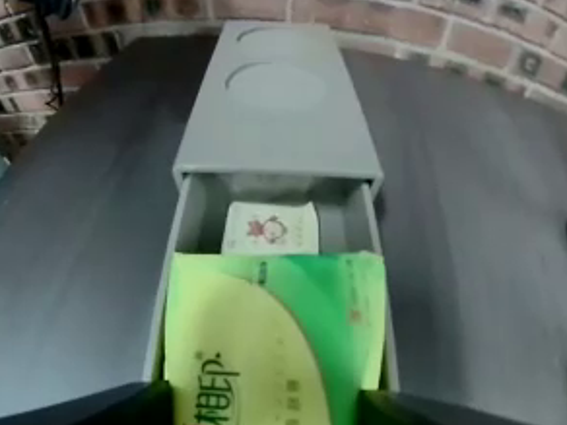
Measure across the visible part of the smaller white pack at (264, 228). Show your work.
Physical span ≈ 5.9 cm
Edges: (226, 228), (317, 228)
Span in pixels = 317 - 226 = 91 px
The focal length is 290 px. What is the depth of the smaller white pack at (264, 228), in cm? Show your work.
Distance from the camera = focal length * physical span / span in pixels = 290 * 5.9 / 91 = 18.8 cm
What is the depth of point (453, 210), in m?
0.231
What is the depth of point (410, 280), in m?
0.196
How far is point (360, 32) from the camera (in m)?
0.379
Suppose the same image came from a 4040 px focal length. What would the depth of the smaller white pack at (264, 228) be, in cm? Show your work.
Distance from the camera = focal length * physical span / span in pixels = 4040 * 5.9 / 91 = 261.9 cm
